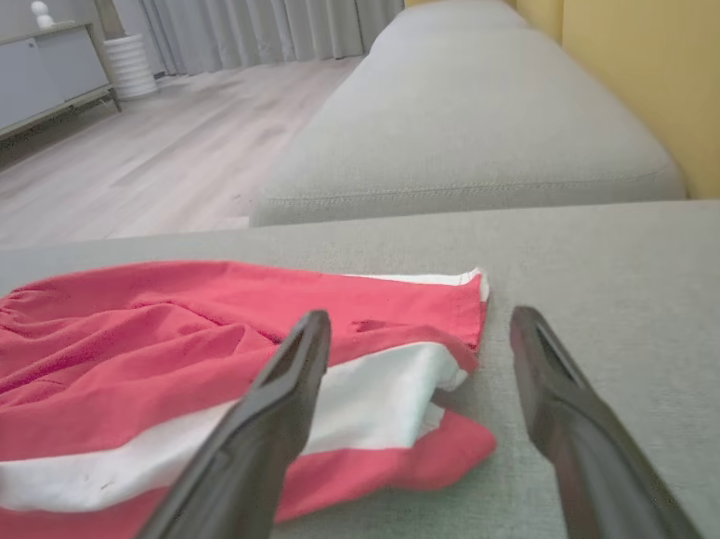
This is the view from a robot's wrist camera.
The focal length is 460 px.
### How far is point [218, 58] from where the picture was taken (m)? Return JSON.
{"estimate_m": 3.760}

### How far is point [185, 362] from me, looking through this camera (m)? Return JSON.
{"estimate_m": 0.231}

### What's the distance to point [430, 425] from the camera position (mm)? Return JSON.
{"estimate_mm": 174}

